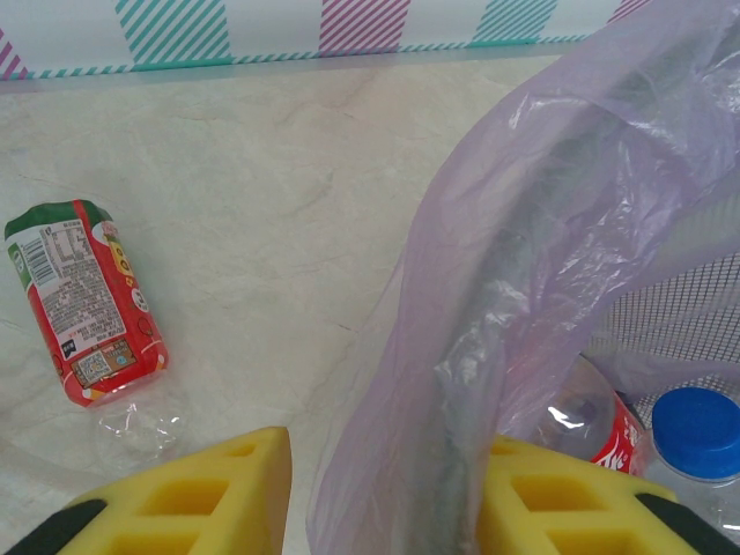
[request] Is the lavender bag at <520, 231> at less than 130mm from the camera?
[reply] Yep
[request] At what distance from the camera does the red label at <619, 427> appear in millimetres? Just the number.
[reply] 210
[request] Which is the more distant of the red-and-green labelled bottle at <87, 305> and the blue cap at <696, 431>?
[reply] red-and-green labelled bottle
[request] Guess how far the surface at <584, 123> is from the lens. Give it in millimetres. Just the number.
[reply] 82
[request] Can you measure the surface at <79, 251> to the lavender bag at <520, 231> in millimetres? Just the number.
[reply] 281
[request] Estimate the distance that separates the surface at <244, 174> and the red-and-green labelled bottle at <87, 305>. Give it in millimetres. Just the number.
[reply] 171
[request] Looking at this photo, what's the depth of the surface at <79, 251> in millimetres? Just the number.
[reply] 273
[request] In this picture, how far from the camera is the surface at <343, 200> in millimetres? Just the number.
[reply] 393
